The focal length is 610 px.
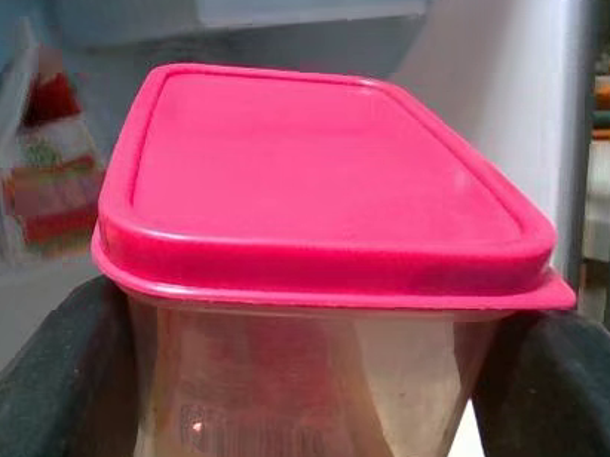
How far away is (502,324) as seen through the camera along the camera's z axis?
0.287ft

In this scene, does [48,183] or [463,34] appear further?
[463,34]

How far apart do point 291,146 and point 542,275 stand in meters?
0.052

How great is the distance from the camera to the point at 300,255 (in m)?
0.072

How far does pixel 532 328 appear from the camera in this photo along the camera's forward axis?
0.080 m

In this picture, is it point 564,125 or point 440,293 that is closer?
point 440,293

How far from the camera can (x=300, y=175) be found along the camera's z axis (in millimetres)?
100

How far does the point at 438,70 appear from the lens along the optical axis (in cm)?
44.2

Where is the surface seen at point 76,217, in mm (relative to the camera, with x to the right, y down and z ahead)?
(-115, -5, 296)

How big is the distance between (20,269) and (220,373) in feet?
0.766

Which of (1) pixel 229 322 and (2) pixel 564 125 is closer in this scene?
(1) pixel 229 322

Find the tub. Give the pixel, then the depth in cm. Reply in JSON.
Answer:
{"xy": [318, 315], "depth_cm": 7.5}

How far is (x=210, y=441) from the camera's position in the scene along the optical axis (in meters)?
0.095

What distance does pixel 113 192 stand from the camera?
8.1 centimetres

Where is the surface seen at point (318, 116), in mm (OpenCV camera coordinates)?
(3, -24, 133)

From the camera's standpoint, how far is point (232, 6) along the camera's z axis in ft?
1.033

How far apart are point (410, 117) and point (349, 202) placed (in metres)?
0.058

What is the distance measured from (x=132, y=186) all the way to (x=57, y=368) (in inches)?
1.16
